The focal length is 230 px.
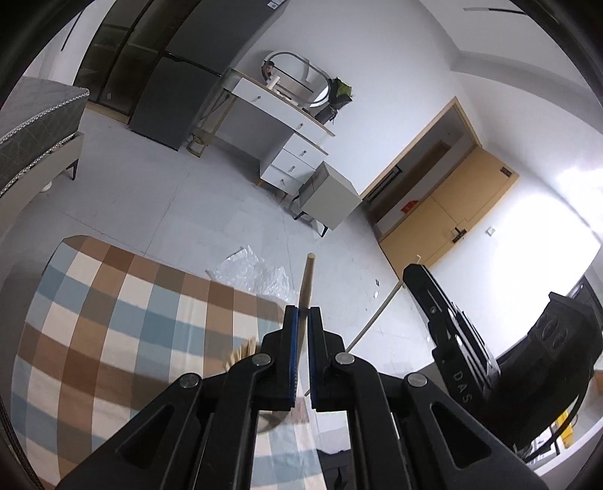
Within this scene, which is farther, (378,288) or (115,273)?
(378,288)

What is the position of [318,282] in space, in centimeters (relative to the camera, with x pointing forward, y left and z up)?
(149.3, -11.3, -15.9)

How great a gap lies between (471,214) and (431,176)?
3.351 ft

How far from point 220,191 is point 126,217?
0.736 metres

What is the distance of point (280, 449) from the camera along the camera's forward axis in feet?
1.073

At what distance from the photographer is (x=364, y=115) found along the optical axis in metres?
1.871

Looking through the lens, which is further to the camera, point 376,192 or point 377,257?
point 376,192

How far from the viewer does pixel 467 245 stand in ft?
7.336

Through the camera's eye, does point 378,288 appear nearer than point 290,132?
No

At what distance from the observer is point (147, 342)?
0.320 meters

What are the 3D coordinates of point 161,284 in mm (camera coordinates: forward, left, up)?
(413, 286, -55)

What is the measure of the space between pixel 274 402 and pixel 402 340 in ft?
6.492

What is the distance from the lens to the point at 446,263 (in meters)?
2.426

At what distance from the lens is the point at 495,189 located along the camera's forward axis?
74.53 inches

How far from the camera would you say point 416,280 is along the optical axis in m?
0.154

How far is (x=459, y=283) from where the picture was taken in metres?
2.229

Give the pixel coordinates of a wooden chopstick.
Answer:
(305,287)

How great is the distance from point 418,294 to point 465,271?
2.748m
